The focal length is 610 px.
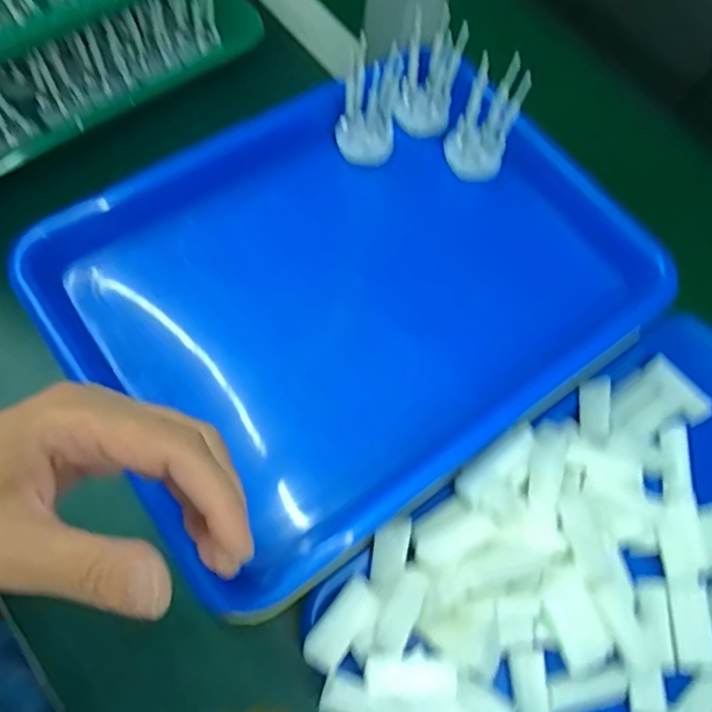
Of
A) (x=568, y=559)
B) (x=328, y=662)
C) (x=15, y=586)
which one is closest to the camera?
(x=15, y=586)

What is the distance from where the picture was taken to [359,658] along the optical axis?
1.039ft

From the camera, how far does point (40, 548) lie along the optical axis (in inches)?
7.41

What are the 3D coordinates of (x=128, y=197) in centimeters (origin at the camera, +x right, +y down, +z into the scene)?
(-13.7, -9.5, 36.4)

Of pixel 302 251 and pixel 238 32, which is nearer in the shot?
pixel 302 251

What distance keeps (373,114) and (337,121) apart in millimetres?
24

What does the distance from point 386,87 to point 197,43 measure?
0.192m

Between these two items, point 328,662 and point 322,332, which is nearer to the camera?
point 328,662

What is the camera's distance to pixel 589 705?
335mm

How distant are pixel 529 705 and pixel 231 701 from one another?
16.2 centimetres

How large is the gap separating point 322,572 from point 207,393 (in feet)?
0.382

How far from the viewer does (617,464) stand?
372mm

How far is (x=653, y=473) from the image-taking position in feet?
1.293

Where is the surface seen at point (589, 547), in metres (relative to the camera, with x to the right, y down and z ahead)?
(0.132, 0.109, 0.343)

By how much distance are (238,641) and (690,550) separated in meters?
0.275

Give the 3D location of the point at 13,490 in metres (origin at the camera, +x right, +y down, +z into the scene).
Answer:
(-0.111, 0.044, 0.197)

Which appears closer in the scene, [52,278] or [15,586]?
[15,586]

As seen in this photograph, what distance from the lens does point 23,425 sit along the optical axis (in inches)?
7.72

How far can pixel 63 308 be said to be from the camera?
1.201ft

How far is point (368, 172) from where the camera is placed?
1.393 ft

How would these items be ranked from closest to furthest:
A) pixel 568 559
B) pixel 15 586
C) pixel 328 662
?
pixel 15 586 → pixel 328 662 → pixel 568 559

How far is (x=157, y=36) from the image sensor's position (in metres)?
0.472

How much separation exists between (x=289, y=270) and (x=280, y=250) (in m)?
0.015
